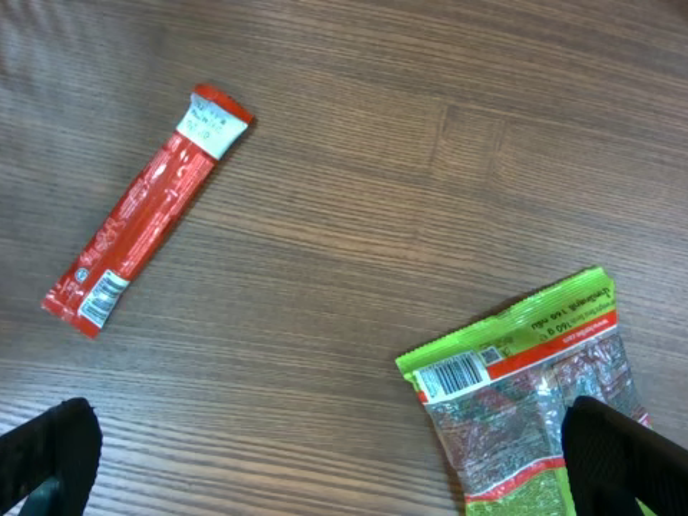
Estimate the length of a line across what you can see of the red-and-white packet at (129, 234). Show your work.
Physical span ≈ 15.3 cm
Endpoints: (66, 322), (229, 96)
Span in pixels = √((229 - 66)² + (322 - 96)²) = 279 px
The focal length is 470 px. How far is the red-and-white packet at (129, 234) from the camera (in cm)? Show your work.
Depth = focal length · physical span / span in pixels = 470 · 15.3 / 279 = 25.8 cm
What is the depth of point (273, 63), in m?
0.258
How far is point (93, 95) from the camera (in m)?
0.249
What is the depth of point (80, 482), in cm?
8.9
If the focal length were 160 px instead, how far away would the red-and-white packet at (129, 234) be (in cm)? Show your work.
Depth = focal length · physical span / span in pixels = 160 · 15.3 / 279 = 8.8 cm
